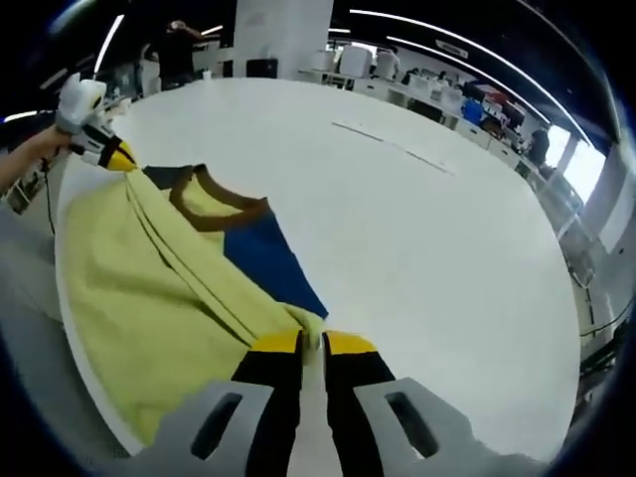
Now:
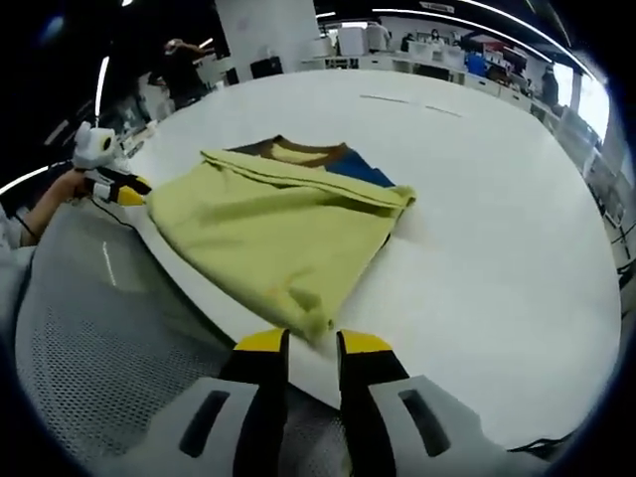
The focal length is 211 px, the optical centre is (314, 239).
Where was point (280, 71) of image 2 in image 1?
[274, 74]
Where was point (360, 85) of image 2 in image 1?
[342, 111]
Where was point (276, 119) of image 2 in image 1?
[222, 135]
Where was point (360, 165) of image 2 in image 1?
[273, 241]
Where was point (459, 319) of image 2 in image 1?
out of view
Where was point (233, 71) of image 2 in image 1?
[230, 63]
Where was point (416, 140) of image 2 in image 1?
[377, 205]
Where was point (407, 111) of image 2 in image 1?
[381, 155]
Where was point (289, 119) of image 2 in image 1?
[234, 139]
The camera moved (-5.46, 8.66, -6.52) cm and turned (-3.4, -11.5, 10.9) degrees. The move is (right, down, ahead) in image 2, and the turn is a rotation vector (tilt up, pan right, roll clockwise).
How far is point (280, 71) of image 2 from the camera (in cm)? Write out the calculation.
Match in image 1: (274, 74)
Lens distortion: too large to triangulate
Depth by eye ≈ 210.3 cm
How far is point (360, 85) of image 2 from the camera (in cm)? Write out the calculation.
Match in image 1: (342, 111)
Lens distortion: too large to triangulate
Depth by eye ≈ 54.2 cm
